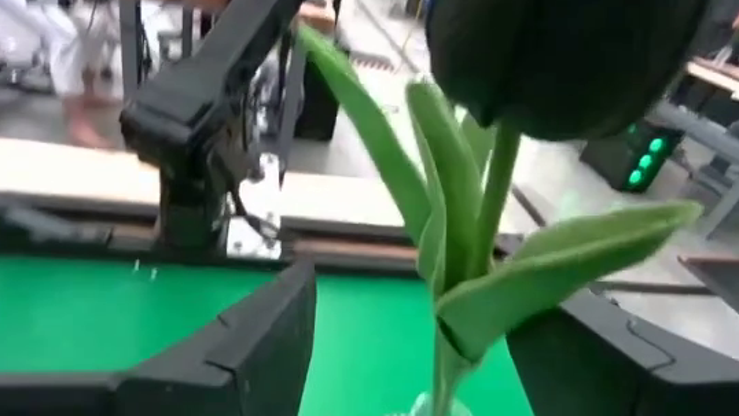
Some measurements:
Between the surface at (547,166) and the near-black tulip near (565,45), the object deeper in the scene is the surface at (547,166).
As far as I can tell, the surface at (412,368) is 0.371m from the camera.
The surface at (111,359) lies at roughly 0.316m from the camera.
The distance separating the near-black tulip near (565,45) and the surface at (35,159) is roughly 0.568m.
Checking the surface at (721,345) against the surface at (138,203), the one with less depth is the surface at (138,203).
